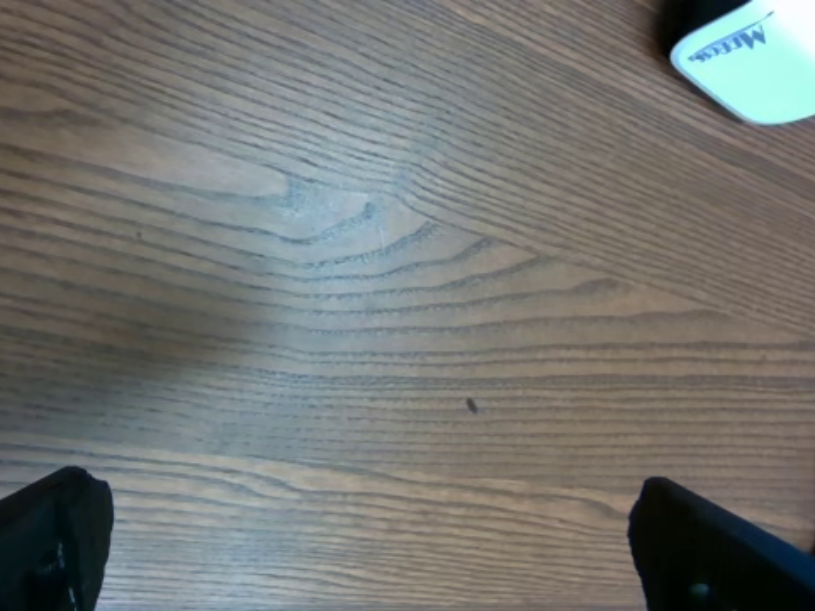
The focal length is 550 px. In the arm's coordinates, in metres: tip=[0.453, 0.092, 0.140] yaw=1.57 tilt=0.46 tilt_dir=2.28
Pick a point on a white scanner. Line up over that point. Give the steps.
White scanner: pixel (786, 58)
Where the gripper would land: (238, 332)
Offset right in the picture: about 0.238 m
Offset up in the picture: about 0.122 m
Picture right, in the arm's axes = (cos(yaw), sin(yaw)) = (cos(1.57), sin(1.57)) = (0.001, 1.000)
Picture up, in the arm's axes = (-sin(yaw), cos(yaw)) = (-1.000, 0.001)
Move = offset right * picture right + offset up * picture up = 0.238 * (0.001, 1.000) + 0.122 * (-1.000, 0.001) = (-0.122, 0.238) m
Target = tip + move = (0.453, 0.092) + (-0.122, 0.238) = (0.331, 0.330) m
Distance to move = sqrt((-0.122)^2 + 0.238^2) = 0.267 m
Lined up before the move (within 0.02 m)? 0.267 >= 0.02, so no
